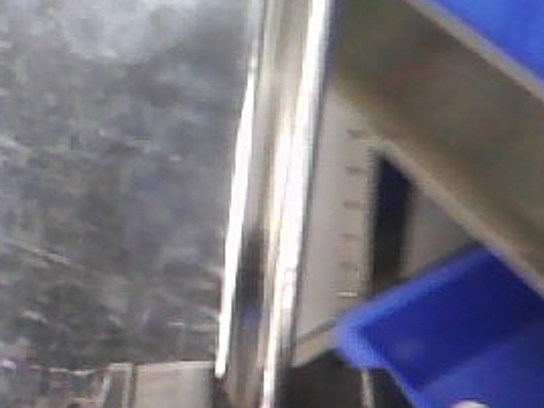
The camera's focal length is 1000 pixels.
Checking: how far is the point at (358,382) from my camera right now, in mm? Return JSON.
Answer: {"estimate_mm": 111}
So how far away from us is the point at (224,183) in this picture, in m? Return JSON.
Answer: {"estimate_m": 0.154}
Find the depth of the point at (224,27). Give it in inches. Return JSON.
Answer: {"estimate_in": 6.0}
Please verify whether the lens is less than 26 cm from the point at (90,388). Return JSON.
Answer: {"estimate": true}
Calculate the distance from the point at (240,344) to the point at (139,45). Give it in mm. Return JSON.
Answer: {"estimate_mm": 51}
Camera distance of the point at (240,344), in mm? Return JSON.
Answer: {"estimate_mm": 124}
